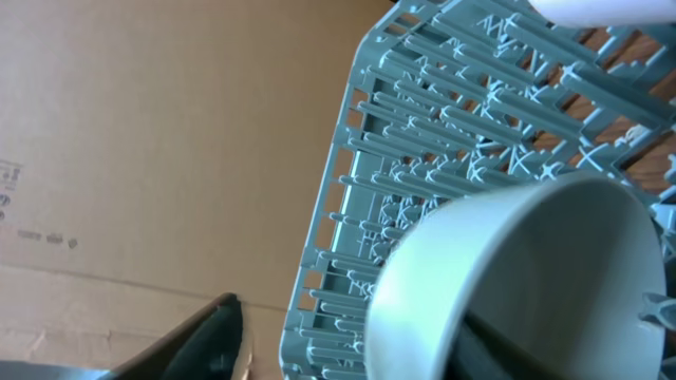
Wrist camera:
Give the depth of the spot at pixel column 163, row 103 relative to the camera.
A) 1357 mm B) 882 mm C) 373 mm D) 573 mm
D)

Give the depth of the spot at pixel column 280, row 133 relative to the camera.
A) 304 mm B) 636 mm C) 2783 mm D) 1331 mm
B)

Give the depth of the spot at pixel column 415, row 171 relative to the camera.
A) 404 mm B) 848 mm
A)

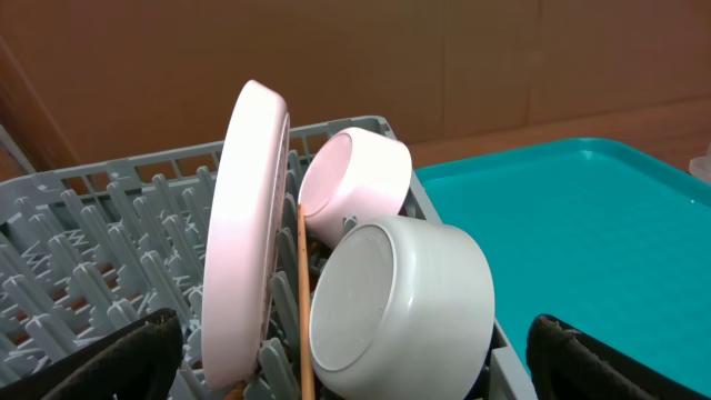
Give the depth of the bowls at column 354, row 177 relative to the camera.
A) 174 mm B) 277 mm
B)

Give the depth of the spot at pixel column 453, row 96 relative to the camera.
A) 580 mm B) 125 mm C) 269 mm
A)

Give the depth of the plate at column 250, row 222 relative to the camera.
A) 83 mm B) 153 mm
B)

